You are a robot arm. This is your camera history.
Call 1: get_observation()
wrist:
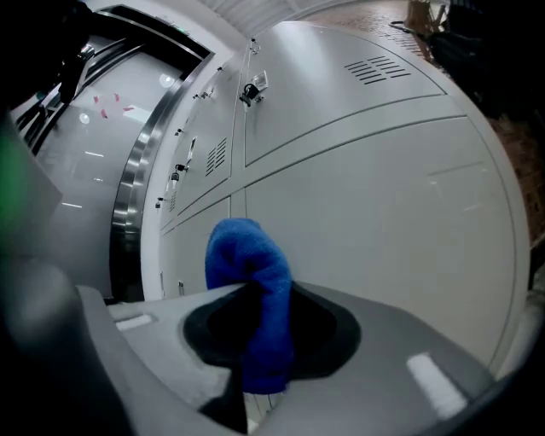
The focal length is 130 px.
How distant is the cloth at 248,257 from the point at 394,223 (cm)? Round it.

Roughly 11 cm.

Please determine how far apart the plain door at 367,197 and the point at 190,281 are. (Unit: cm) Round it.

Best guess: 32 cm.

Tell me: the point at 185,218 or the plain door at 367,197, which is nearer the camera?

The plain door at 367,197.

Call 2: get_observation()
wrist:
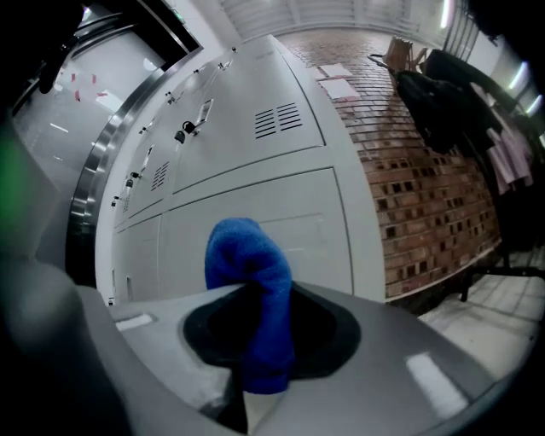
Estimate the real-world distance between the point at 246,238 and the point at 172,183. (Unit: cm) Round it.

I'd say 23 cm.

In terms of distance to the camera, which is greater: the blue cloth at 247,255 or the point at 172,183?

Looks like the point at 172,183.

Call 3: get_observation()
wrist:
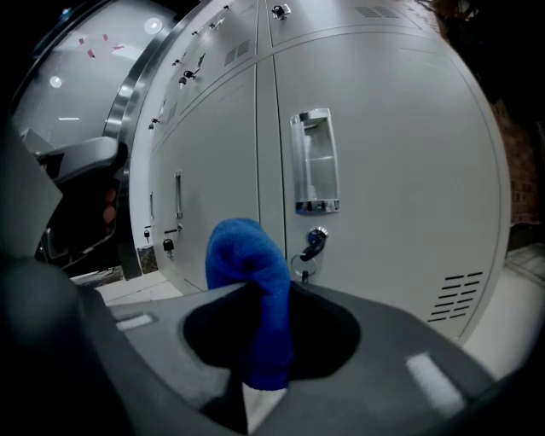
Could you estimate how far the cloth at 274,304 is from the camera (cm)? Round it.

Roughly 9 cm.

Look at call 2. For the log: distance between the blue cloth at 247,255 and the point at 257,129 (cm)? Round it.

Just about 18 cm.

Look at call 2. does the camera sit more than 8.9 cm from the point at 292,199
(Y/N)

Y

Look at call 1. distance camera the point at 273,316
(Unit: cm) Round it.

Maybe 9 cm.

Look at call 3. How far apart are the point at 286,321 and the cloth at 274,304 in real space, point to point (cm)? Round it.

About 2 cm apart.

